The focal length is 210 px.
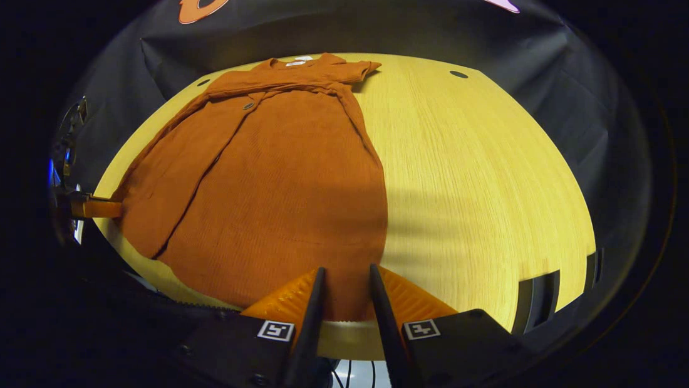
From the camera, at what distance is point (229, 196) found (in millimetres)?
184

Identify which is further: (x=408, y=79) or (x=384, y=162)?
(x=408, y=79)

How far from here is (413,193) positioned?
18.7 centimetres

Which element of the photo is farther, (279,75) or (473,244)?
(279,75)

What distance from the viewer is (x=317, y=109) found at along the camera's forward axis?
26.8cm

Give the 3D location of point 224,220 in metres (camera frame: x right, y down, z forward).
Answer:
(-0.117, 0.030, 0.169)

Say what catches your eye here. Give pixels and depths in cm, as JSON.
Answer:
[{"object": "round wooden table", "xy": [478, 177], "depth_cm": 19.4}, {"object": "cloth", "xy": [297, 196], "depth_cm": 18.5}]

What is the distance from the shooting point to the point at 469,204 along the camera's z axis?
17.5cm

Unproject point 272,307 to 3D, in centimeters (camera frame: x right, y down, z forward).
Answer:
(-3.9, 7.0, 8.8)

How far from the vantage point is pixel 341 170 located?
201mm

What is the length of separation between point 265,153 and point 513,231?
297mm

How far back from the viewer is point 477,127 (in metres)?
0.248

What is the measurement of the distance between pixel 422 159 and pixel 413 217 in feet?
0.273

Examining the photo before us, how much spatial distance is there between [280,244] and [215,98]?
0.383 meters

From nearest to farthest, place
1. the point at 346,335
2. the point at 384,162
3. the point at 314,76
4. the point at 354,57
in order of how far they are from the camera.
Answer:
1. the point at 346,335
2. the point at 384,162
3. the point at 314,76
4. the point at 354,57

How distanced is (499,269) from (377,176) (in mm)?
164

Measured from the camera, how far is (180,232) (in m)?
0.156

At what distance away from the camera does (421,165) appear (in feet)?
0.678
